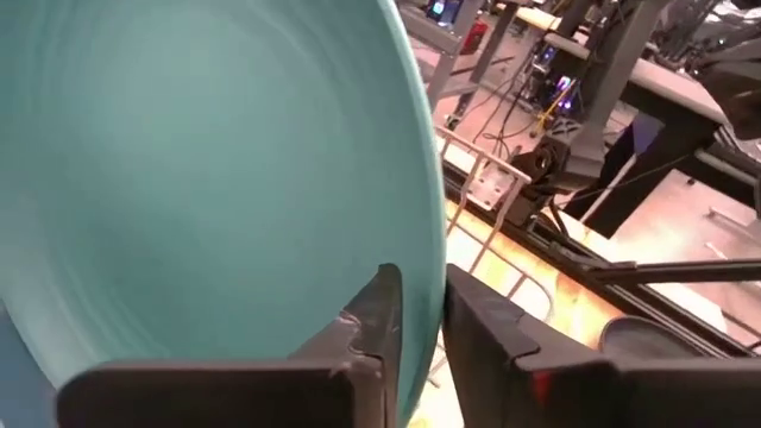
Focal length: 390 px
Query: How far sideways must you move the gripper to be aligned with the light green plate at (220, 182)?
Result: 7.3cm left
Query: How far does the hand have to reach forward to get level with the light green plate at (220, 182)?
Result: about 4.7cm
